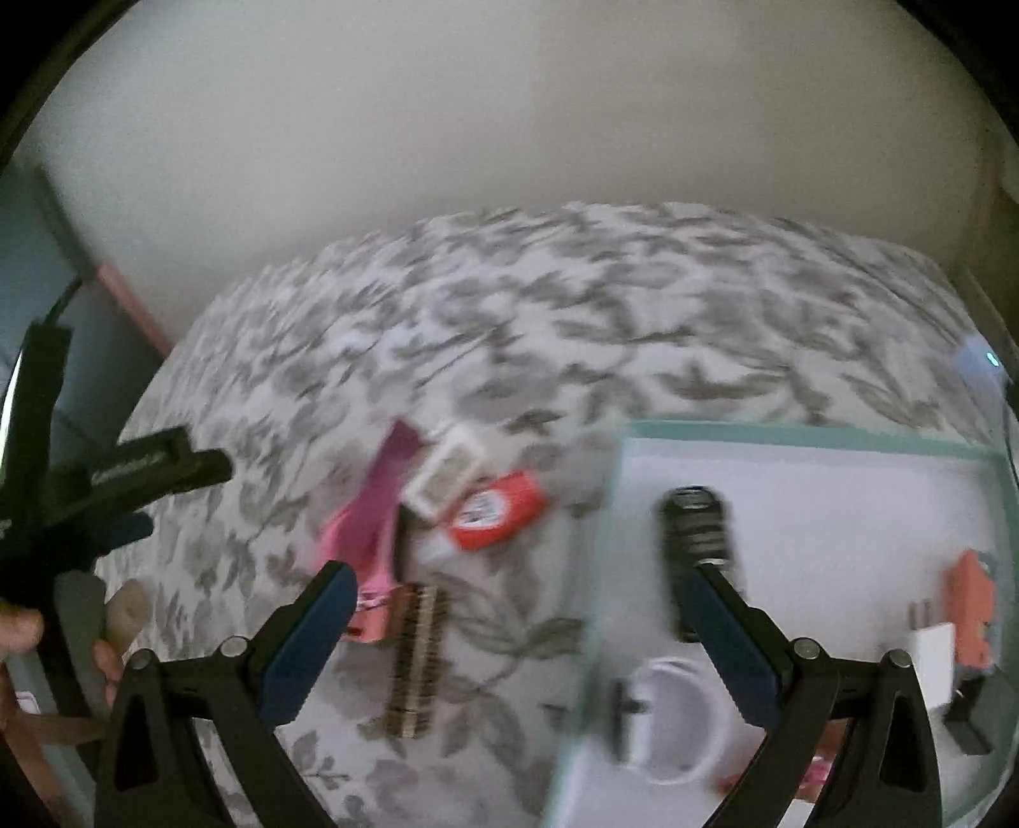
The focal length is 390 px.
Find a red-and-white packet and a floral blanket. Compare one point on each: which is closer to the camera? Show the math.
Red-and-white packet: at (497, 513), depth ~ 19.2 cm
Floral blanket: at (574, 306), depth ~ 28.1 cm
Compare the depths: 19.2 < 28.1
Answer: red-and-white packet
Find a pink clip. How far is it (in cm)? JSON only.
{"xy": [376, 542], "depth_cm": 18.4}
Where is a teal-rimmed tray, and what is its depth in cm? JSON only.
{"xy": [816, 437], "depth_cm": 15.9}
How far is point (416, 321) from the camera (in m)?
0.325
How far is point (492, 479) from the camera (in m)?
0.224
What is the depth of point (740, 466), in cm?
18.5
